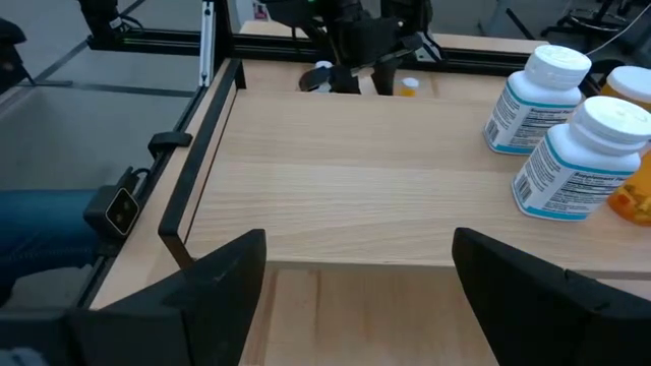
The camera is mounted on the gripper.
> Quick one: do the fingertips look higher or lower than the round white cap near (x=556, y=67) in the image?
Lower
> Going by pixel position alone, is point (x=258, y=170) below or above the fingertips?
Above
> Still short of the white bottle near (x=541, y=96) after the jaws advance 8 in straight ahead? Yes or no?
No
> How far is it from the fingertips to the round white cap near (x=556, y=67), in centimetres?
Approx. 21.6 cm
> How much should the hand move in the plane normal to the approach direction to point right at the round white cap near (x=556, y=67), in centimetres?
Right: 15.1 cm, up: 5.2 cm
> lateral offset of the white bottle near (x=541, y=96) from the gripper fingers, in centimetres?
Right: 15.0 cm
